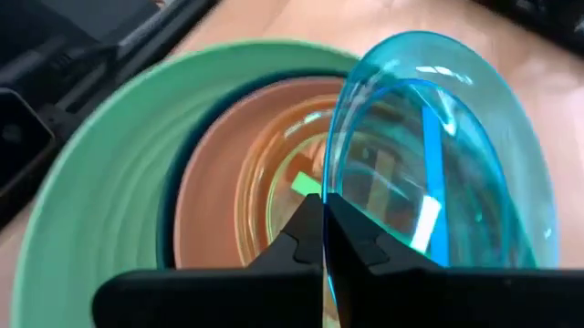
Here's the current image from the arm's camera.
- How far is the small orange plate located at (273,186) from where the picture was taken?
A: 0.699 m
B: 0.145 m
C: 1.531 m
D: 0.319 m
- B
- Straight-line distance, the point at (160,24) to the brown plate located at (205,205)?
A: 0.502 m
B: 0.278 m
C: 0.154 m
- C
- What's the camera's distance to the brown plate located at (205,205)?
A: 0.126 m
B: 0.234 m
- A
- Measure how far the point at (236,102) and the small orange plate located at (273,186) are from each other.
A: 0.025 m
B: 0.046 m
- B
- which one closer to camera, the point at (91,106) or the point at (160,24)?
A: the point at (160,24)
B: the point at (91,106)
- B
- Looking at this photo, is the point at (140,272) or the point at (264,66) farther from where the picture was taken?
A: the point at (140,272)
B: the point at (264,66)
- B
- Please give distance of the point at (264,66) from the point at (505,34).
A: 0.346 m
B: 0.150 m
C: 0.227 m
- A
